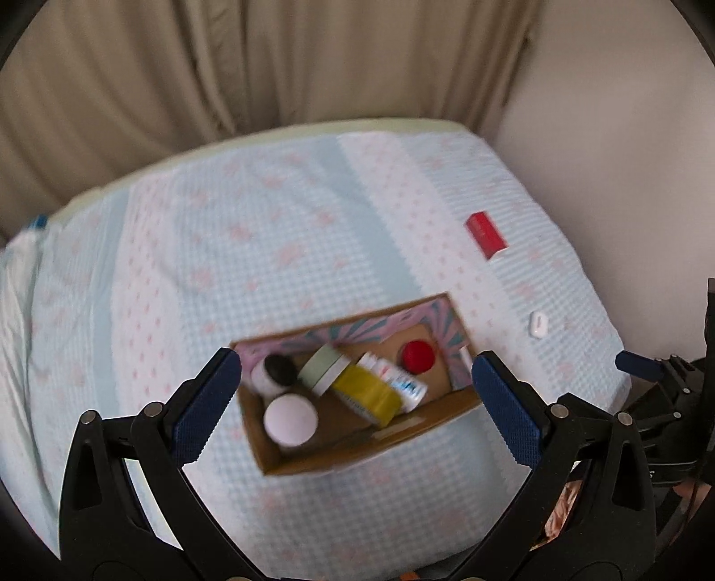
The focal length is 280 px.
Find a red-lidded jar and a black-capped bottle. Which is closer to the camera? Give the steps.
Red-lidded jar: pixel (418, 356), depth ≈ 38.9 cm
Black-capped bottle: pixel (279, 371), depth ≈ 33.8 cm
Comparison: 33.8 < 38.9
Answer: black-capped bottle
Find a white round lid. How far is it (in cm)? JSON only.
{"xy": [290, 420], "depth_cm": 30.7}
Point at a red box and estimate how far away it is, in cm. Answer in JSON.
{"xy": [486, 234], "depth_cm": 53.0}
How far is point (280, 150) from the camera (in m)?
0.617
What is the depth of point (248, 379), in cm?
31.9
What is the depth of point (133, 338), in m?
0.361
